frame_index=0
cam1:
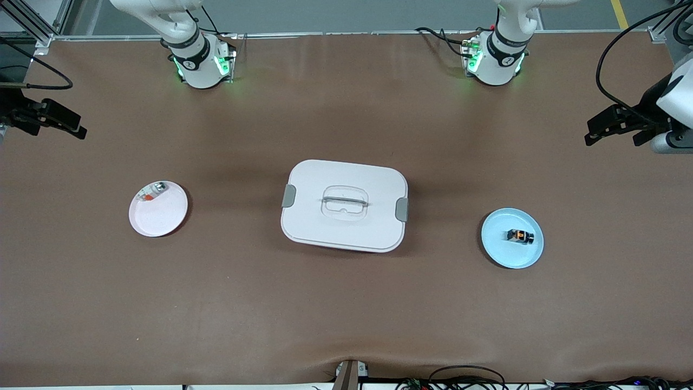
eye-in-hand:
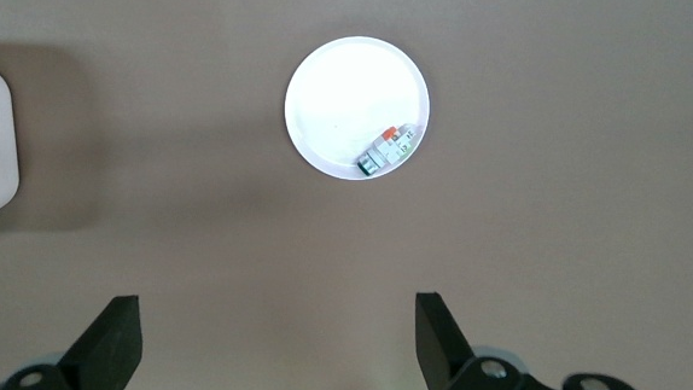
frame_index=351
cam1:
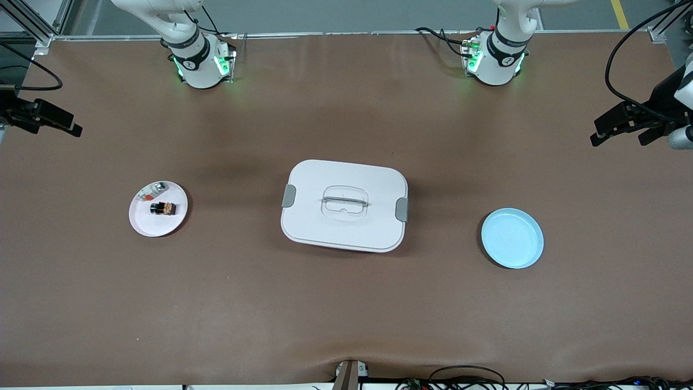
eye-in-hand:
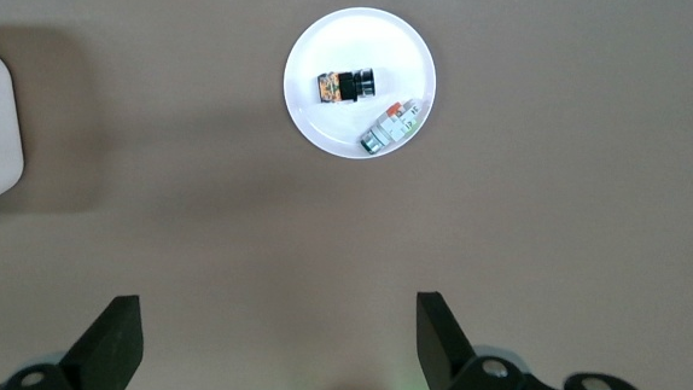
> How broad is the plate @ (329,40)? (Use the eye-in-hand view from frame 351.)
18.5 cm.
